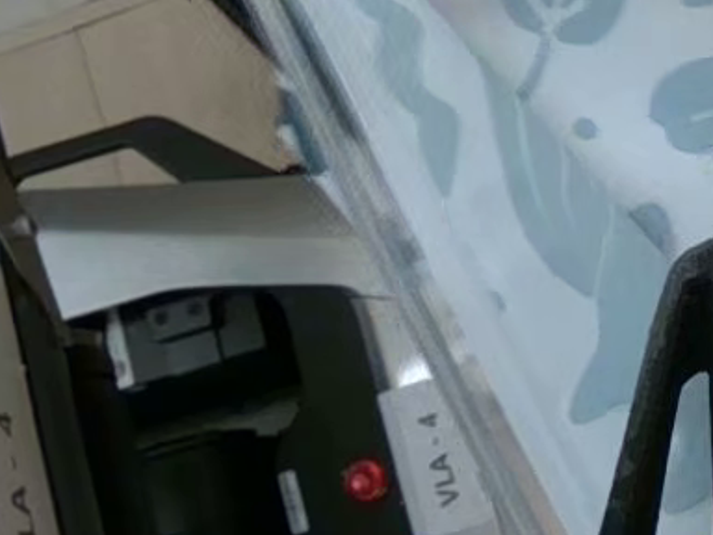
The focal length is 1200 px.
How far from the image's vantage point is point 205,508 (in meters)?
0.92

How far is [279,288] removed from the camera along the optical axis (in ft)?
3.00

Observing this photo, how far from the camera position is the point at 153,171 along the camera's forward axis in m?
0.98

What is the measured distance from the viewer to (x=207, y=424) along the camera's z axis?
0.97 metres

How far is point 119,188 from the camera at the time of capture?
970mm

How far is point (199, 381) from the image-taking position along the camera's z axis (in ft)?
3.13

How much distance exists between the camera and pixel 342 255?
90.2cm

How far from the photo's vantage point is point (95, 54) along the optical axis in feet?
4.42
